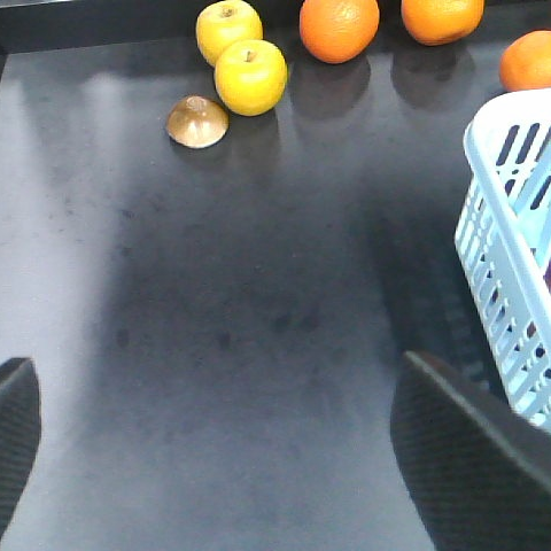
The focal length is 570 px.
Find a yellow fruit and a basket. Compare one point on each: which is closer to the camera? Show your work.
Yellow fruit: at (250, 71), depth ≈ 60.7 cm
Basket: at (505, 253), depth ≈ 40.7 cm
Compare the depths: 40.7 < 60.7
Closer to the camera: basket
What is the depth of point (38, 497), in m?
0.433
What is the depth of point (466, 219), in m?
0.477
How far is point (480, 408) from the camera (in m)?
0.094
